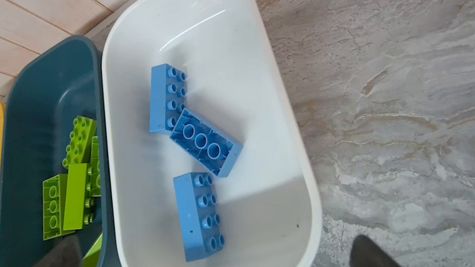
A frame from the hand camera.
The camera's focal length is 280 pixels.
how wide the skewed blue lego located at [204, 240] is? No need to be exact.
32 mm
Which one's nearer, the white tub or the skewed blue lego located at [204, 240]?
the skewed blue lego
Compute the norm of the vector from the dark teal container located at [55, 92] to the skewed blue lego located at [204, 240]. No need to be exact.
288 mm
